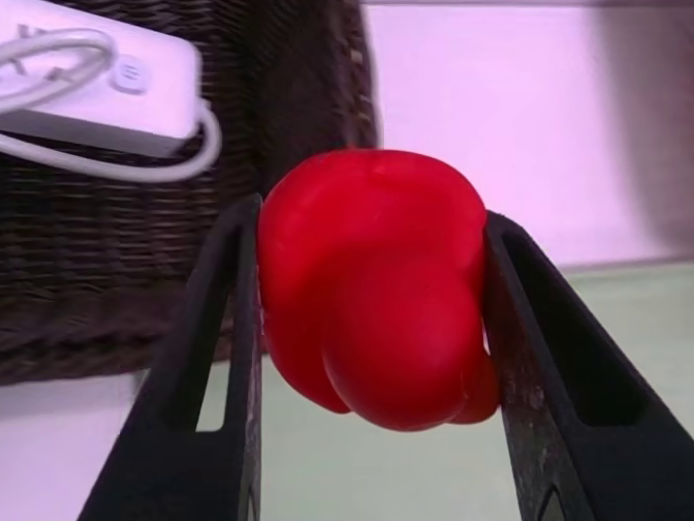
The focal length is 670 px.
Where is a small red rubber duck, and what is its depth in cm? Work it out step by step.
Pixel: (375, 214)
Edges: (367, 149), (384, 427)
Size in pixels = sqrt((384 - 367)^2 + (427 - 149)^2) = 279 px
Actual size: about 4.5 cm
Depth = focal length * actual size / size in pixels = 670 * 4.5 / 279 = 10.8 cm
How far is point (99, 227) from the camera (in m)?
0.32
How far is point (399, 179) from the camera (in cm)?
10.9
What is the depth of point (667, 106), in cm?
39.6
